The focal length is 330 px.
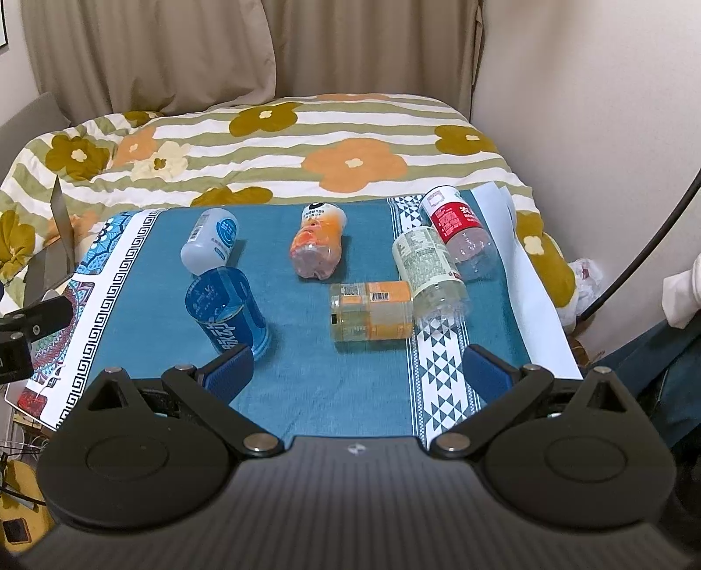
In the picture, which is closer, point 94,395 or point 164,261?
point 94,395

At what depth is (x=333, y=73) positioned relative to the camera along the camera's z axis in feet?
4.117

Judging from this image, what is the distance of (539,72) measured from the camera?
77.2 centimetres

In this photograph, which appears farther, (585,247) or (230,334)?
(585,247)

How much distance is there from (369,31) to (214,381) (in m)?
1.472

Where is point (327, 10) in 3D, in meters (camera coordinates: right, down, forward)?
(-0.114, -1.077, 1.028)

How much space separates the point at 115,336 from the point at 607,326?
101.5cm

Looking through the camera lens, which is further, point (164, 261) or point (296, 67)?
point (296, 67)

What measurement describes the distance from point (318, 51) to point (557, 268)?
4.134 ft

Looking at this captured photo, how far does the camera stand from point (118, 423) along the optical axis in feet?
0.168

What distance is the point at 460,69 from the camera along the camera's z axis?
1.205 metres

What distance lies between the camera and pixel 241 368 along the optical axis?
116 mm

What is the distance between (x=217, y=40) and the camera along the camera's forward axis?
3.322ft

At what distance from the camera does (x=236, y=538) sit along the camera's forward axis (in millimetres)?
32

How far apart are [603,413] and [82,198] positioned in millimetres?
1295

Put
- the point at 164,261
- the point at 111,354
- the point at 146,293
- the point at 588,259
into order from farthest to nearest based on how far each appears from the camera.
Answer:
the point at 588,259 > the point at 164,261 > the point at 146,293 > the point at 111,354

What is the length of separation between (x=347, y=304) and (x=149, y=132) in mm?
1266

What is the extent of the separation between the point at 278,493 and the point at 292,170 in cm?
88.7

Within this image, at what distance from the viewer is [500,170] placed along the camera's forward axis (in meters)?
0.785

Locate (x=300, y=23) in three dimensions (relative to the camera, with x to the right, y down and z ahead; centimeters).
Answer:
(-22.9, -104.0, 106.3)

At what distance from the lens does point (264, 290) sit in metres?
0.376

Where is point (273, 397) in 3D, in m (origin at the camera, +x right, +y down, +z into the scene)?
(-0.079, 0.121, 0.292)

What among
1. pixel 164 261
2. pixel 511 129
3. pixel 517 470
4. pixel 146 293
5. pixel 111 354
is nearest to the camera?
pixel 517 470
